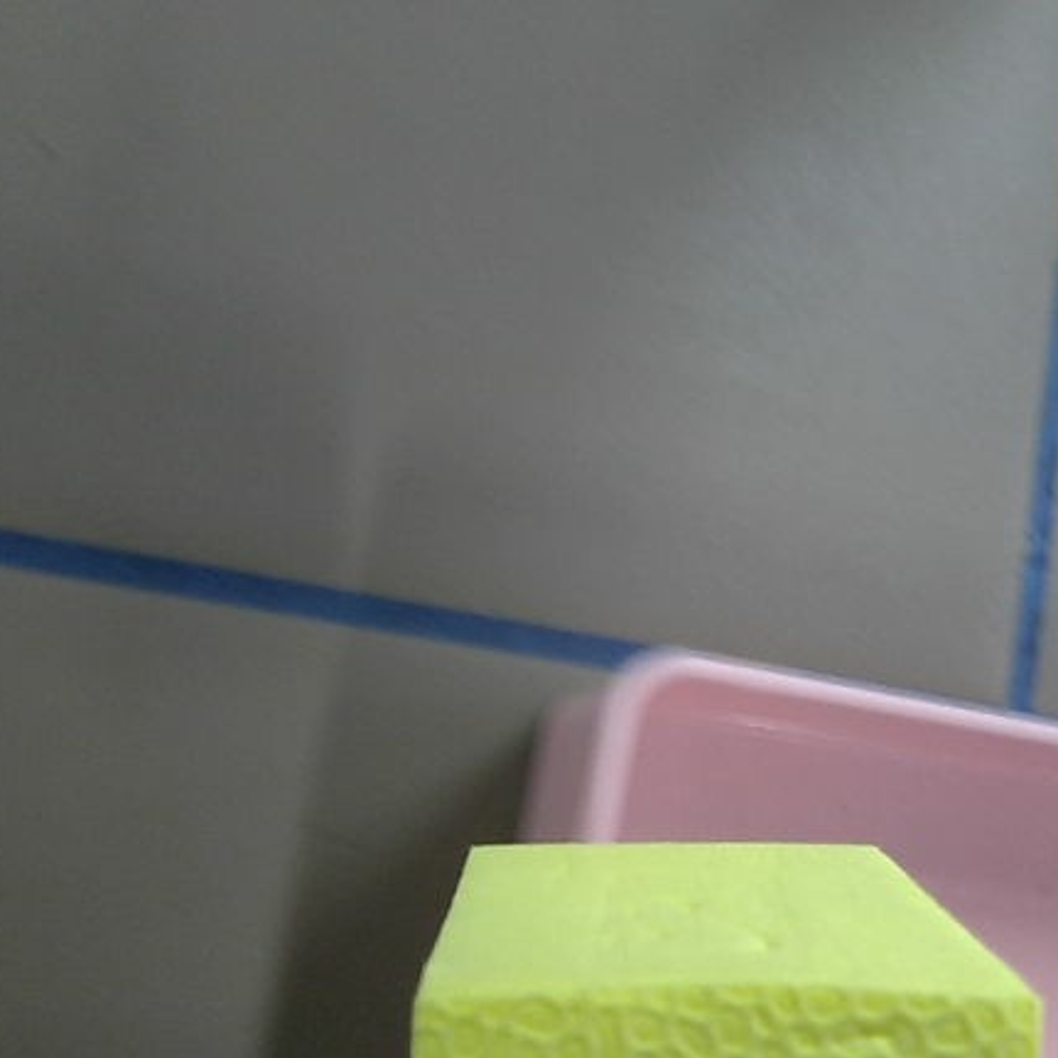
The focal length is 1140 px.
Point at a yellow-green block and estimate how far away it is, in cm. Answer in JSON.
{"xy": [641, 1007], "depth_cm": 10.4}
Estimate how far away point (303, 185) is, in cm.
32.8
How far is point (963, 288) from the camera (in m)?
0.387
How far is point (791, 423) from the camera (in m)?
0.365
